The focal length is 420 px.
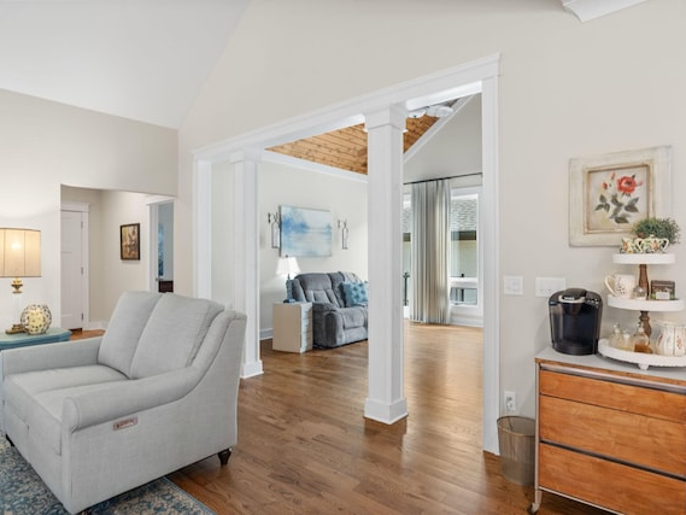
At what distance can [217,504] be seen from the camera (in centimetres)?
215

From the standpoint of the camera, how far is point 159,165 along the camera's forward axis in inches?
201

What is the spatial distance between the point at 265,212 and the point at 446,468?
15.3 feet

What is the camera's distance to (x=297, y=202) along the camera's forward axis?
22.4 ft

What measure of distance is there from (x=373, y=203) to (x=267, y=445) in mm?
1859

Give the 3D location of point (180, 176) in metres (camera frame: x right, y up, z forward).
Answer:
(-1.99, 0.99, 5.23)

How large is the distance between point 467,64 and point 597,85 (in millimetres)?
806

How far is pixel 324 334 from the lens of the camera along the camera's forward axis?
5642 millimetres

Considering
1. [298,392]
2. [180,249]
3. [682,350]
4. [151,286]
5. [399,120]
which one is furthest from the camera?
[151,286]

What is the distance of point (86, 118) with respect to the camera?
4.55m

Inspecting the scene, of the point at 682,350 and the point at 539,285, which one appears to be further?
the point at 539,285

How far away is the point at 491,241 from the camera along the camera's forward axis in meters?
2.65

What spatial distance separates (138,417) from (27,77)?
3.70 metres

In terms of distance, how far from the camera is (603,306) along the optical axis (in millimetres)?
2264

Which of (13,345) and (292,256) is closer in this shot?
(13,345)

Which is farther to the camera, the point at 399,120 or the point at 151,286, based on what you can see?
the point at 151,286

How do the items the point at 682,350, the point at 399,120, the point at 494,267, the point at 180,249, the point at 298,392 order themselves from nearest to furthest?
the point at 682,350 < the point at 494,267 < the point at 399,120 < the point at 298,392 < the point at 180,249

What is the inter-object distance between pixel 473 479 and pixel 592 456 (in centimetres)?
71

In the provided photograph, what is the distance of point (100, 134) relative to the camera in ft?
15.3

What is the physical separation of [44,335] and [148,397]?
213 cm

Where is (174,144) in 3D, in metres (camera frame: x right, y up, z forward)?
(-2.08, 1.40, 5.25)

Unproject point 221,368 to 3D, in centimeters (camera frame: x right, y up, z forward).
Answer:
(-70, -64, 245)

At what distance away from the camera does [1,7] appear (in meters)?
3.49
